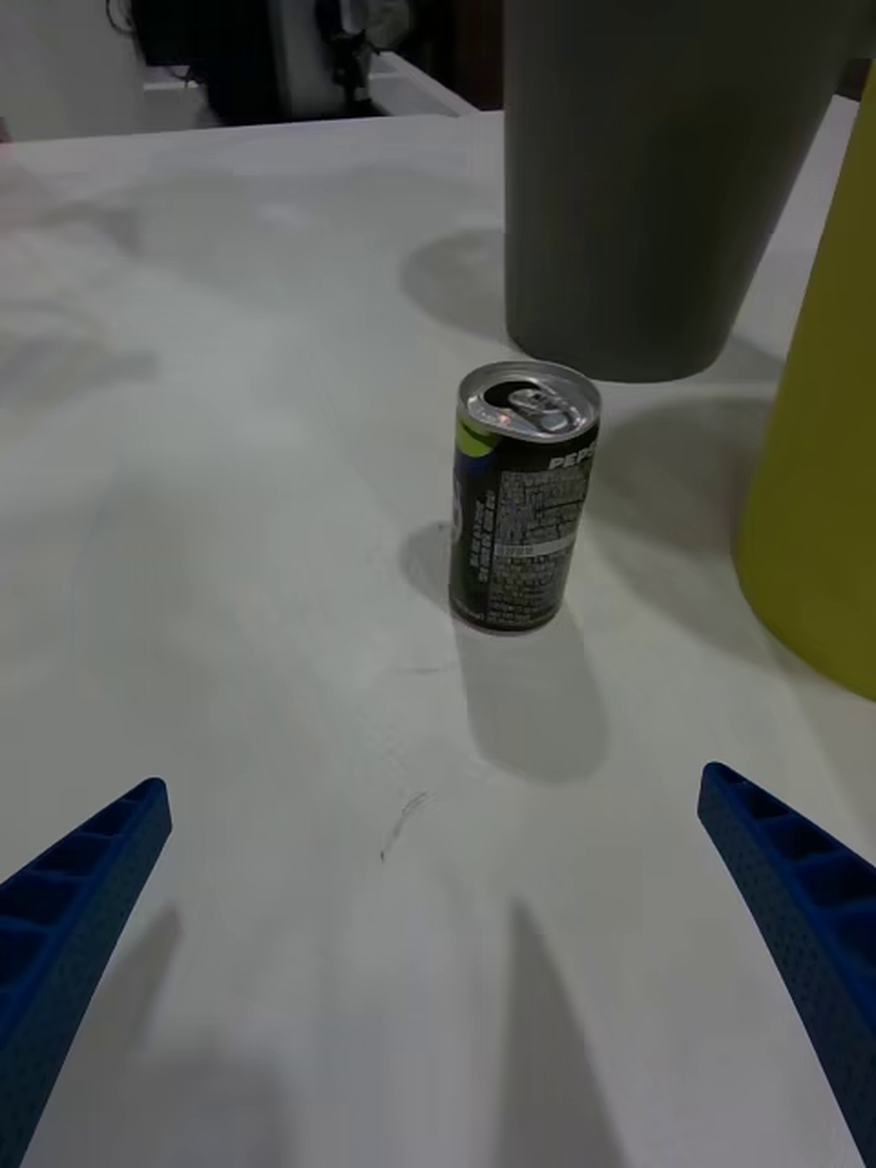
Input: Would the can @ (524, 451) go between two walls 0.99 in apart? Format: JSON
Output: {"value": false}
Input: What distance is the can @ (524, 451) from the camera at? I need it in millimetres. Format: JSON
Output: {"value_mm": 243}
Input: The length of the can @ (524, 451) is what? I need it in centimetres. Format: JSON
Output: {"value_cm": 10.9}
